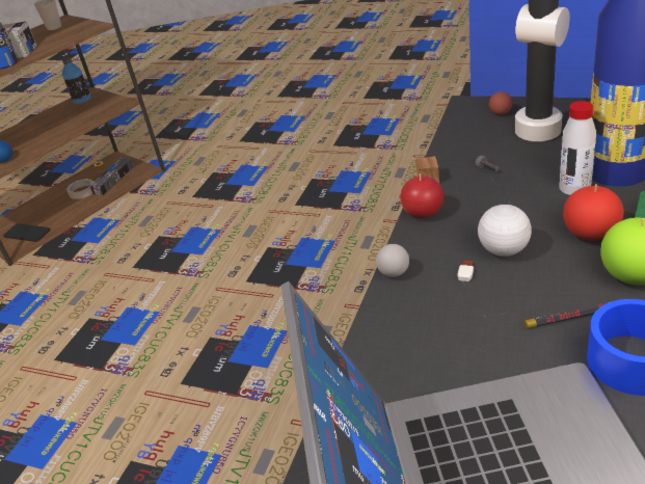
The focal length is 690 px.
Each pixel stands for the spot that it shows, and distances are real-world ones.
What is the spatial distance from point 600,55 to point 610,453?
0.522 metres

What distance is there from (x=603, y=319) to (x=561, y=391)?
0.096m

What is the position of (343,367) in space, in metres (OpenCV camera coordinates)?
(0.019, 0.115, 0.631)

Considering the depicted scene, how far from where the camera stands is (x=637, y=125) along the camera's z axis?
922 mm

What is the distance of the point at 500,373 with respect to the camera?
74.2cm

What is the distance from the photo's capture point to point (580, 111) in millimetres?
909

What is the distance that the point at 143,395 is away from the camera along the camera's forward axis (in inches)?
64.36

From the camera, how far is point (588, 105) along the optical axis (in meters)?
0.918

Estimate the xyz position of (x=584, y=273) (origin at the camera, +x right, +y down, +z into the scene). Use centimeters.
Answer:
(32.2, 3.9, 84.8)

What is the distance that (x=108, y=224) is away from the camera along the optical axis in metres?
2.267

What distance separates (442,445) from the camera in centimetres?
66.7

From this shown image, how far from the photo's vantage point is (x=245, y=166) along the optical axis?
2.444 meters

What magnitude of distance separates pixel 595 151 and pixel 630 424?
442 mm

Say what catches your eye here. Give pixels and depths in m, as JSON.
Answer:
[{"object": "ball", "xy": [393, 260], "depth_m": 0.867}]
